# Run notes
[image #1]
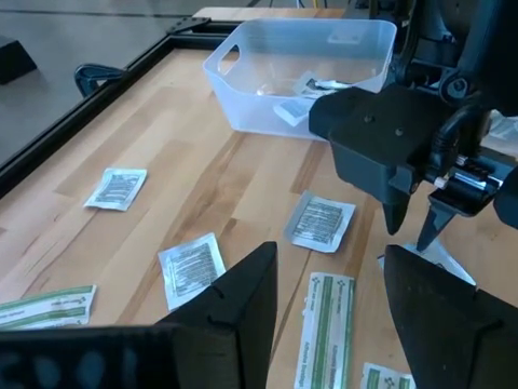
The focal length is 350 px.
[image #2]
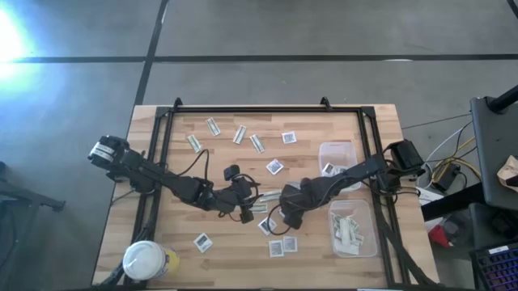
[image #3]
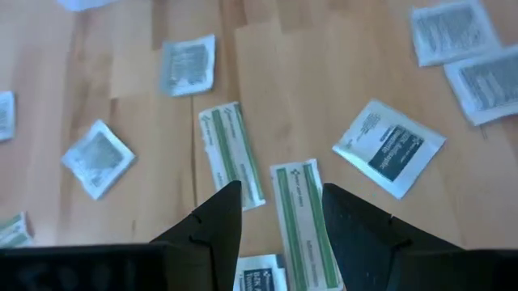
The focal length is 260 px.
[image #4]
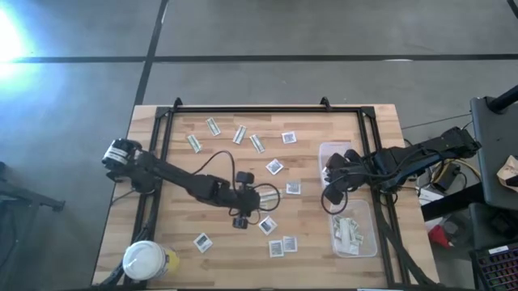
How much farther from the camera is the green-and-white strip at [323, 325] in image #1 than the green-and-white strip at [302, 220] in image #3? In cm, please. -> 7.0 centimetres
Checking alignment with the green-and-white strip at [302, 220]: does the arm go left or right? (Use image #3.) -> Right
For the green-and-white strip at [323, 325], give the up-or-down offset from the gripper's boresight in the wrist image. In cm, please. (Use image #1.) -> Down 11.9 centimetres
